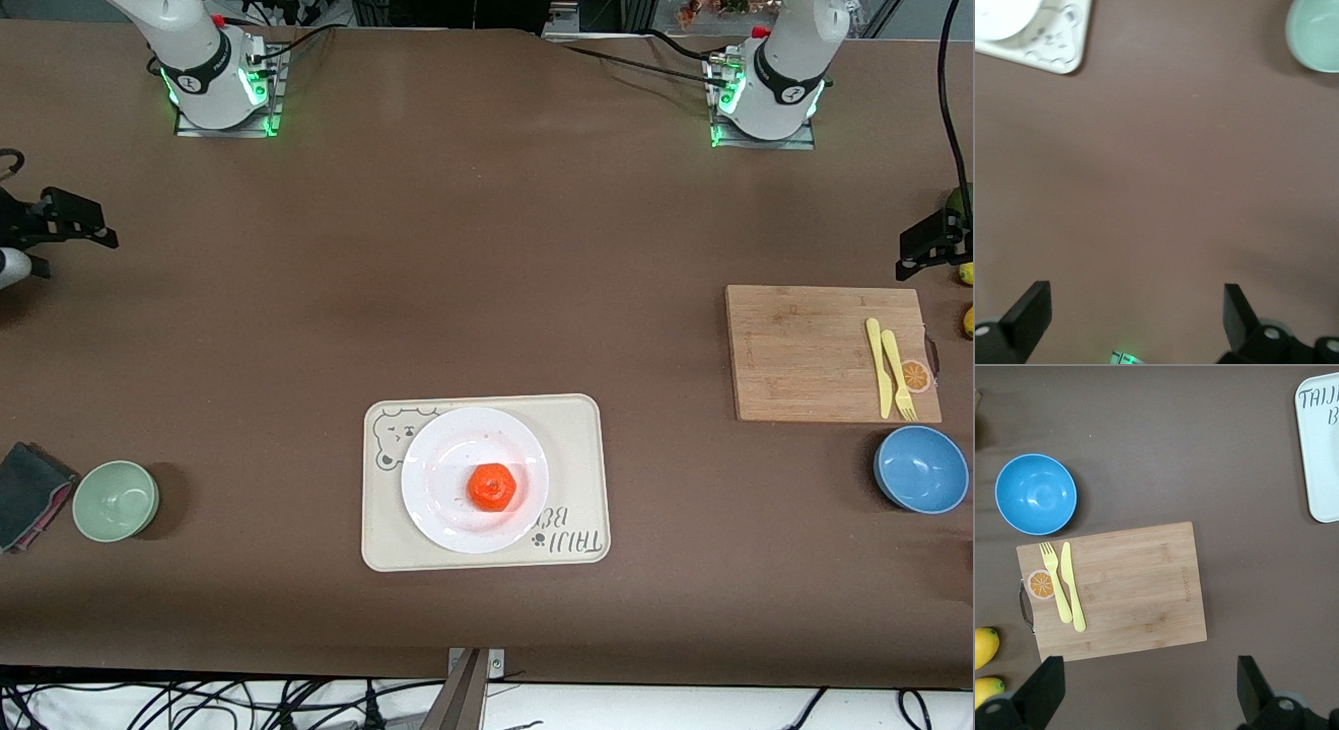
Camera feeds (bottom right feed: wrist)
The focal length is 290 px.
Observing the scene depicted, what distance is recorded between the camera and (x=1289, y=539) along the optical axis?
1.849ft

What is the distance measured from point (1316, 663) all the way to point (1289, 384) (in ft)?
1.82

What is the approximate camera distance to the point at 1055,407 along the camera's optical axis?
535 millimetres

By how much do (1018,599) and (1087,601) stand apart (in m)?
0.14

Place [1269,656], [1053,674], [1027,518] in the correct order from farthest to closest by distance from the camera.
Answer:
[1269,656] → [1027,518] → [1053,674]

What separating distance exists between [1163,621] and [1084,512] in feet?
0.84

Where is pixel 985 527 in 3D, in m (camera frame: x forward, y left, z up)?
(0.562, 0.320, 0.039)

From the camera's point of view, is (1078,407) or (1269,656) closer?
(1078,407)

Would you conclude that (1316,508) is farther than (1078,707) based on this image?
No

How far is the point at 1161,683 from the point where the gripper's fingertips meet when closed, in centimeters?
48.6

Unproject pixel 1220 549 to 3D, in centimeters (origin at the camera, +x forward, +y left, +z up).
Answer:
(56.6, -12.3, -0.4)

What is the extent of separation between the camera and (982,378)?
20.85 inches

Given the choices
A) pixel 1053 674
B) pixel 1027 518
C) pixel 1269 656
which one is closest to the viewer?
pixel 1053 674

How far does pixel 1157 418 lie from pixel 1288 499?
0.29 m

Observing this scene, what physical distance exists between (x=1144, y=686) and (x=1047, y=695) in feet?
1.70

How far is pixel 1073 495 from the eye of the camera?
0.52m

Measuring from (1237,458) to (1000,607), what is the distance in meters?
0.54

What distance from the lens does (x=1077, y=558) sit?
21.88 inches

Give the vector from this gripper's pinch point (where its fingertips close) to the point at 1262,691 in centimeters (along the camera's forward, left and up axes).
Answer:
(-5.1, -4.5, 0.7)

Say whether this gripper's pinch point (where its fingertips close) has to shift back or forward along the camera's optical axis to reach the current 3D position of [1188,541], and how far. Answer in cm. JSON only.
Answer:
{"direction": "forward", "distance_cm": 38.7}

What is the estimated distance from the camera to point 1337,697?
60.4cm

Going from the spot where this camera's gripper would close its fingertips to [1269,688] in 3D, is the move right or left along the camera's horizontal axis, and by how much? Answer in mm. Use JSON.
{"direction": "right", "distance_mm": 48}

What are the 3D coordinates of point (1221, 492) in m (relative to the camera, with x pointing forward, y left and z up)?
(0.553, -0.122, 0.105)

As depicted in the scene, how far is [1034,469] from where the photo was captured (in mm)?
522

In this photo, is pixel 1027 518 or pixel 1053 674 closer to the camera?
pixel 1053 674

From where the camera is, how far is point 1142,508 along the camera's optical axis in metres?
0.56

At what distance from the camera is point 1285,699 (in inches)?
4.10
